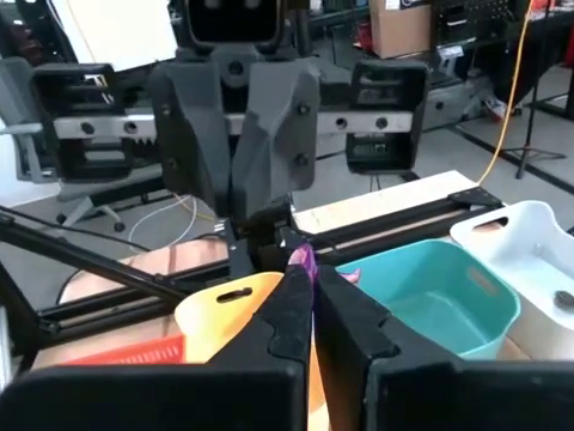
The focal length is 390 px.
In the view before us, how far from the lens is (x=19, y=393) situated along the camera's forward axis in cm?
3.4

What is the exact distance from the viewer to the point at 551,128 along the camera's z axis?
106.26 inches

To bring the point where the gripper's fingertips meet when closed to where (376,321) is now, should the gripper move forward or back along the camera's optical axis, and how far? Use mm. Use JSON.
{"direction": "back", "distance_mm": 37}

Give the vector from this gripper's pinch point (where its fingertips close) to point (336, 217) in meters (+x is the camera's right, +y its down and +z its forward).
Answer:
(0.081, -0.015, 0.598)

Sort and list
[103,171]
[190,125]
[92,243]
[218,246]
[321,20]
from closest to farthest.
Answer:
[190,125] < [103,171] < [218,246] < [92,243] < [321,20]

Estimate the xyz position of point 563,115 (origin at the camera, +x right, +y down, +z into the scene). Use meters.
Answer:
(1.999, -0.721, 2.821)

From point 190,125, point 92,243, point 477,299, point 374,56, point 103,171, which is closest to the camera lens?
point 190,125

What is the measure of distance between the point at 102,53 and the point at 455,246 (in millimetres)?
2888

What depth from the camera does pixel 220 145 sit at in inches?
5.77

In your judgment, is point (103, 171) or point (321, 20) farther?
point (321, 20)

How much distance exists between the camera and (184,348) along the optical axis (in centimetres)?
44.0

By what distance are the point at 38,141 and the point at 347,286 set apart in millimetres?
2651

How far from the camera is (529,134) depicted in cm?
235.5

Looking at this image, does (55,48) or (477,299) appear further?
(55,48)

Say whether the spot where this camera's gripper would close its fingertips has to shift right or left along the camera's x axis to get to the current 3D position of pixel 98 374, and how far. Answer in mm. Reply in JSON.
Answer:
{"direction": "left", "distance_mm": 25}

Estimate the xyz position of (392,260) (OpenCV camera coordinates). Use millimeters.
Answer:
(130, 55, 481)

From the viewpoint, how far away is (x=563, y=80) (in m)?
3.216

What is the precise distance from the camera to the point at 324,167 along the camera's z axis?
2825 mm

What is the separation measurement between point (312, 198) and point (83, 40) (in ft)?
6.238

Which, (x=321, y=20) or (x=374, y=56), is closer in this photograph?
(x=374, y=56)

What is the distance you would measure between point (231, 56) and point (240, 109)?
25 mm

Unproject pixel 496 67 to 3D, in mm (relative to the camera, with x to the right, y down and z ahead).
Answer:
(1402, -987, 2606)

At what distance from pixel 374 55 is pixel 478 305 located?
2.060 meters

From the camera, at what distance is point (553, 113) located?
2894mm

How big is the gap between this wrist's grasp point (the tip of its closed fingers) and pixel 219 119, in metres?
0.081

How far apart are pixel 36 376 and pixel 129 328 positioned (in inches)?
22.76

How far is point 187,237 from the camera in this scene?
2.296 meters
